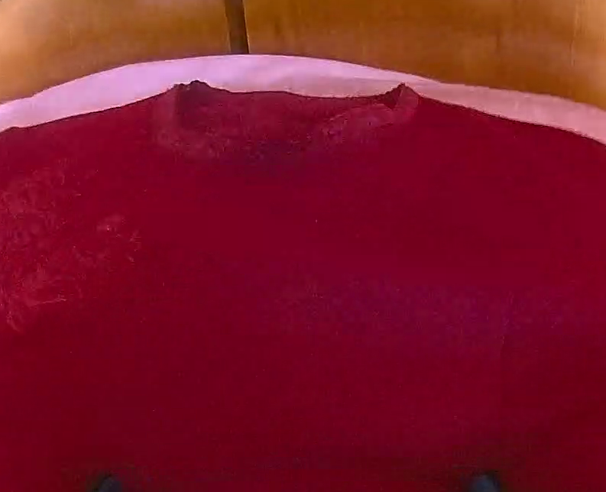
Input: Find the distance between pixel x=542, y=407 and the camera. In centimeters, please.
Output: Pixel x=542, y=407 sits about 13.1cm away.
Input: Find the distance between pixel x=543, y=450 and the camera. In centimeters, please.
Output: Pixel x=543, y=450 sits about 11.9cm away.
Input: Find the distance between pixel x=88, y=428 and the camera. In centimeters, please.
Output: Pixel x=88, y=428 sits about 13.4cm away.
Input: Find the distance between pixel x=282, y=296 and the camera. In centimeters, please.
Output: Pixel x=282, y=296 sits about 17.0cm away.
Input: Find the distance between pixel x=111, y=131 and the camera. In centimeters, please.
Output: Pixel x=111, y=131 sits about 27.9cm away.
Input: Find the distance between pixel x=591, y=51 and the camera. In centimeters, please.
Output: Pixel x=591, y=51 sits about 39.0cm away.
